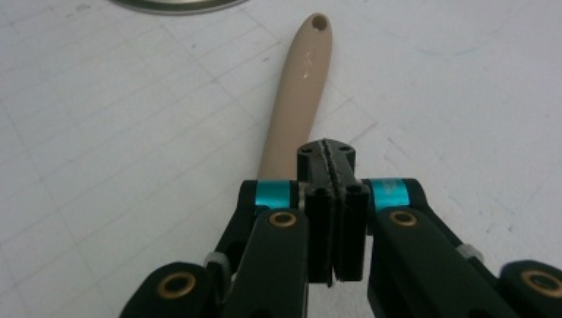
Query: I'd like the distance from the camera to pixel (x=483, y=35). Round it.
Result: about 20 centimeters
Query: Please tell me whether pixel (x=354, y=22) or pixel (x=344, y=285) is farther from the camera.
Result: pixel (x=354, y=22)
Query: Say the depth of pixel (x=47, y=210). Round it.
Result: about 14 centimeters
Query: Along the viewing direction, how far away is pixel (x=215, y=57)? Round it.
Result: about 19 centimeters
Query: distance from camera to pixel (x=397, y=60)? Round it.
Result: about 19 centimeters
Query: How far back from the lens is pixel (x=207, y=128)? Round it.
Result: about 16 centimeters
